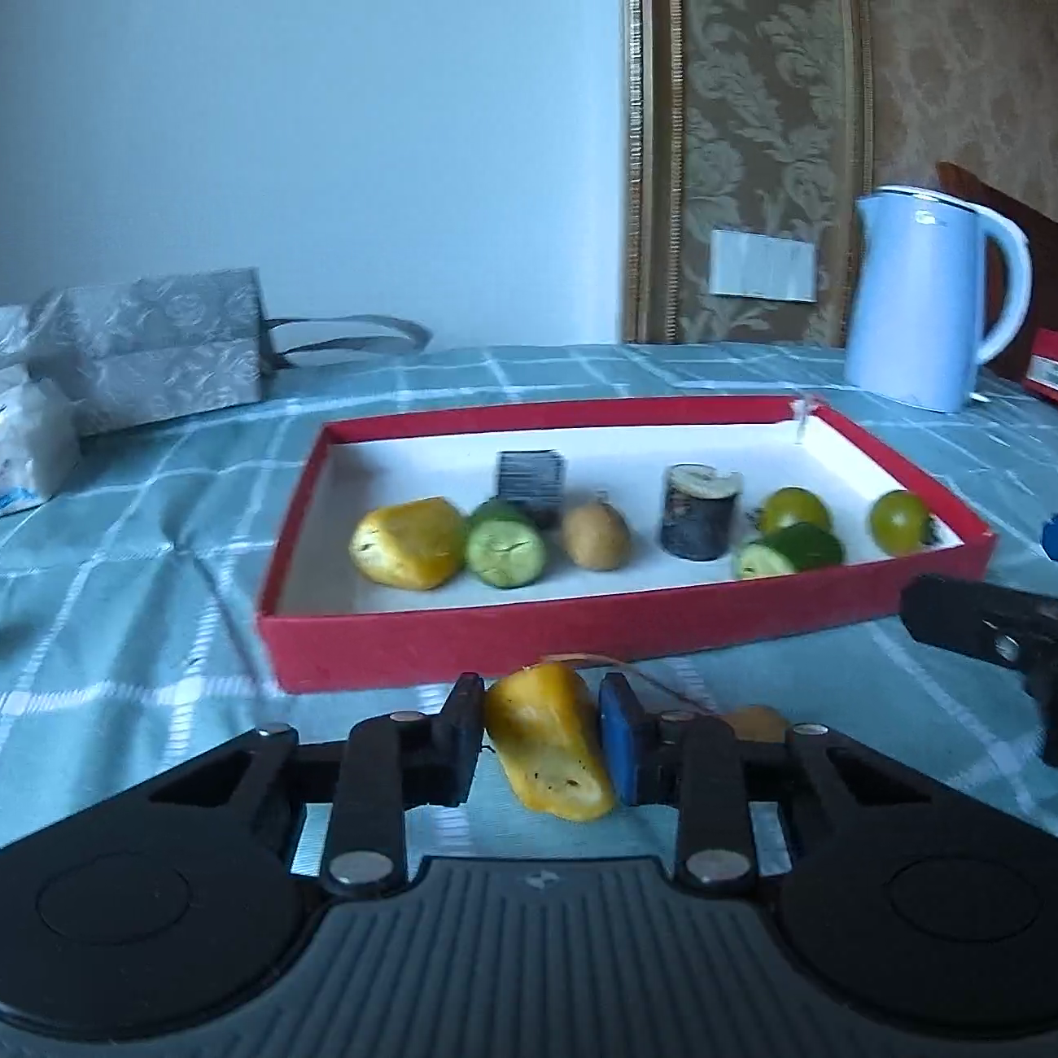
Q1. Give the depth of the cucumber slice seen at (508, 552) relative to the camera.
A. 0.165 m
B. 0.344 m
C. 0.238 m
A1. C. 0.238 m

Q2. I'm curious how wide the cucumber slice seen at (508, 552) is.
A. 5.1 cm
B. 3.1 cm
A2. B. 3.1 cm

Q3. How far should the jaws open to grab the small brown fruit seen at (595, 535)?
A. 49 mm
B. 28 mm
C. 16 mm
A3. B. 28 mm

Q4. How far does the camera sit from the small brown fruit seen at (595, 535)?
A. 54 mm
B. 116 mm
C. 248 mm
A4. C. 248 mm

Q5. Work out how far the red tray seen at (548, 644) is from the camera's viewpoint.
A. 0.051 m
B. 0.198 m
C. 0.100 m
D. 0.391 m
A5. B. 0.198 m

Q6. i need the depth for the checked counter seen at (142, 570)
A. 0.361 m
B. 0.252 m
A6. B. 0.252 m

